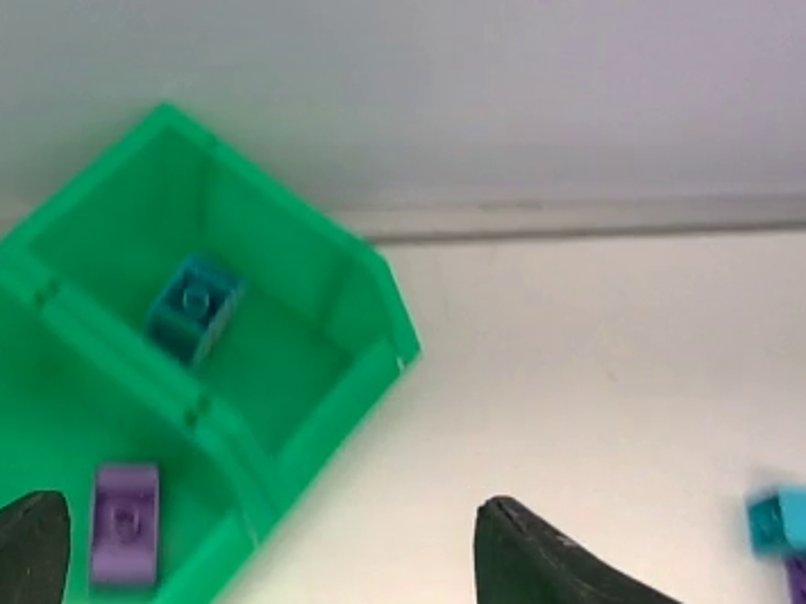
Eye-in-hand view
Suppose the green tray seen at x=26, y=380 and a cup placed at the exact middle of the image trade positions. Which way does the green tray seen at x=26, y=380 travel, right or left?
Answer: Right.
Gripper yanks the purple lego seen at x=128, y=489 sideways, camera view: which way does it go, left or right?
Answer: Right.
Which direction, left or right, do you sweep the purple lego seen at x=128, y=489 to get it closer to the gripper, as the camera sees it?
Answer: Right.
